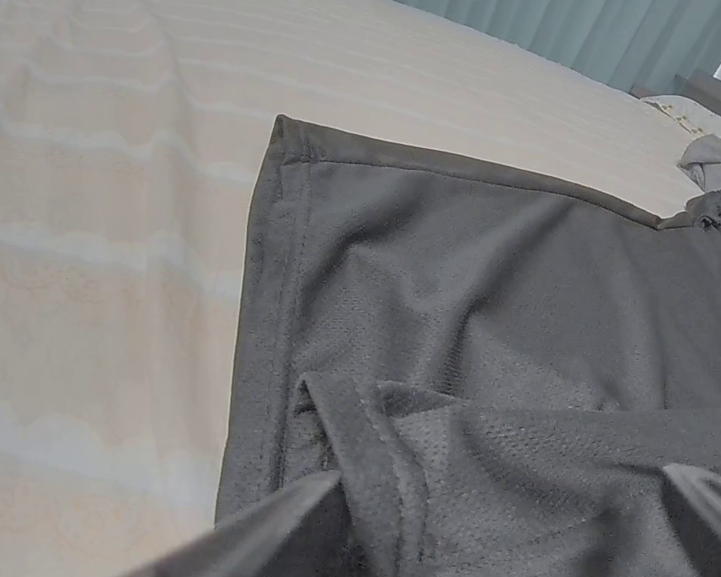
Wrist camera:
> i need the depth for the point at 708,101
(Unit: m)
1.179 m
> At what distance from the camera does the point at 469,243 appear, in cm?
19.6 cm
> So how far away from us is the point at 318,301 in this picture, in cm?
15.2 cm
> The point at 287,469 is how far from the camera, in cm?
10.9 cm
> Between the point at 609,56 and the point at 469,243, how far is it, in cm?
176.1 cm
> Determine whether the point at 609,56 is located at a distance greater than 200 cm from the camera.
no
